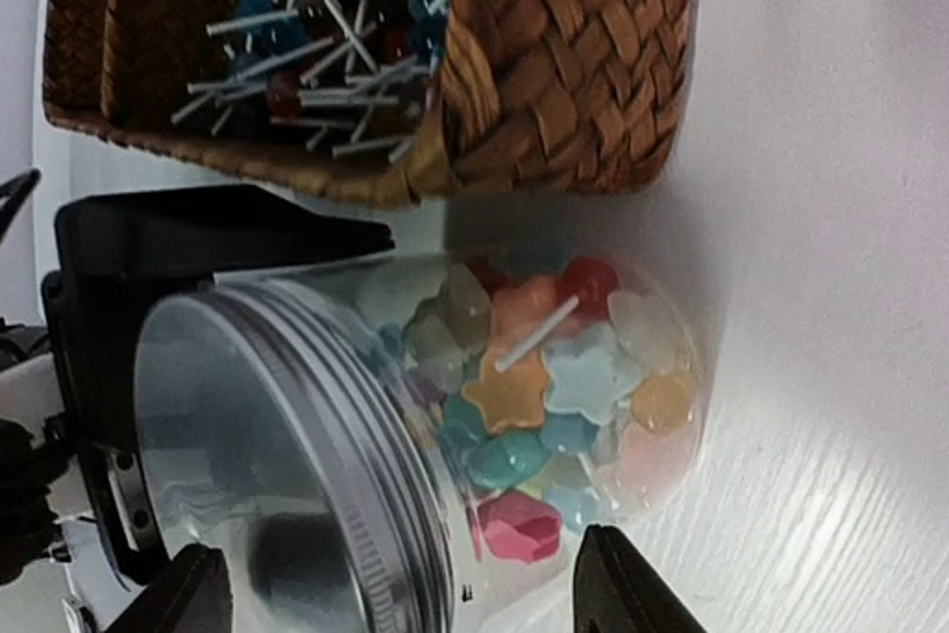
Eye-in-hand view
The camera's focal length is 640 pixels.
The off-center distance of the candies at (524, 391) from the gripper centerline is 2.4 centimetres to the right.
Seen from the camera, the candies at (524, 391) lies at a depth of 10.8 centimetres.
